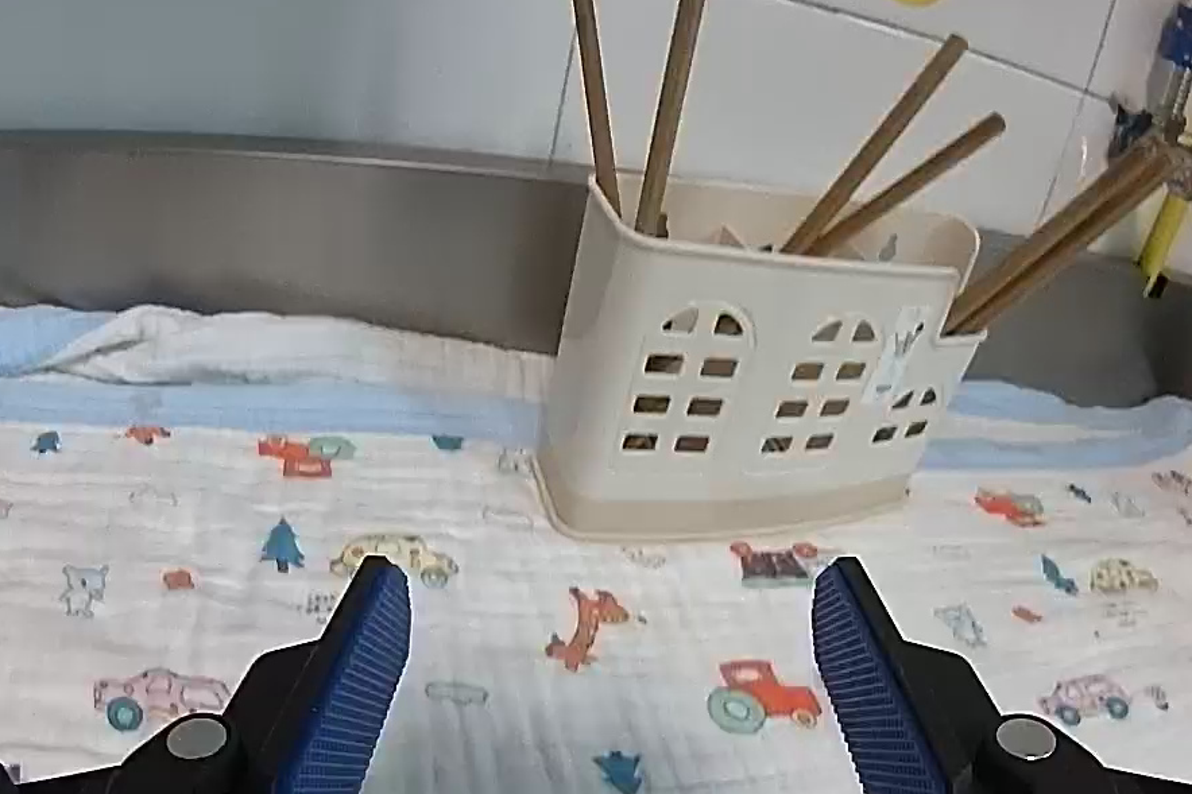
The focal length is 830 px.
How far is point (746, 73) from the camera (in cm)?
41.8
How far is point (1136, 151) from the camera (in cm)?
26.8
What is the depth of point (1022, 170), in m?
0.48
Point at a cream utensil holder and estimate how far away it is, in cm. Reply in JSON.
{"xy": [724, 392], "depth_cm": 32.6}
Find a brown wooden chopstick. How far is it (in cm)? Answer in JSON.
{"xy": [987, 131], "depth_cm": 25.5}
